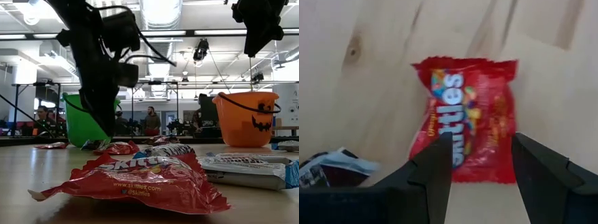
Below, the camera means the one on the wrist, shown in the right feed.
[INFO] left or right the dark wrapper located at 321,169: left
